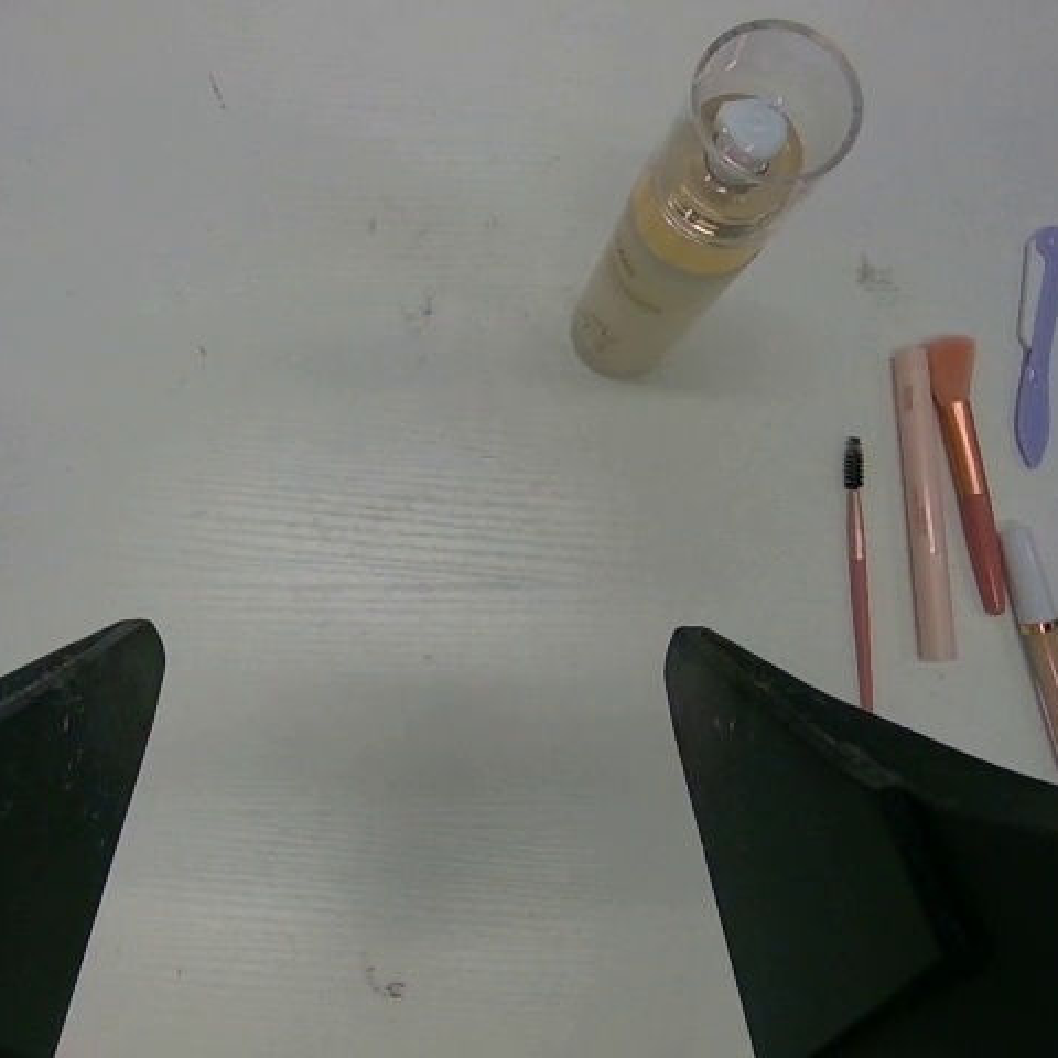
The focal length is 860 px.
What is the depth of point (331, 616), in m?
0.348
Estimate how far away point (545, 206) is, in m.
0.368
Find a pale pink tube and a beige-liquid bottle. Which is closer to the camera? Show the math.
Pale pink tube: at (922, 468), depth ≈ 35.1 cm
Beige-liquid bottle: at (770, 122), depth ≈ 20.7 cm
Depths: 20.7 < 35.1
Closer to the camera: beige-liquid bottle
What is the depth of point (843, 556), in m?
0.354
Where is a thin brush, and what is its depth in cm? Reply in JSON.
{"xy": [854, 468], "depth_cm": 35.5}
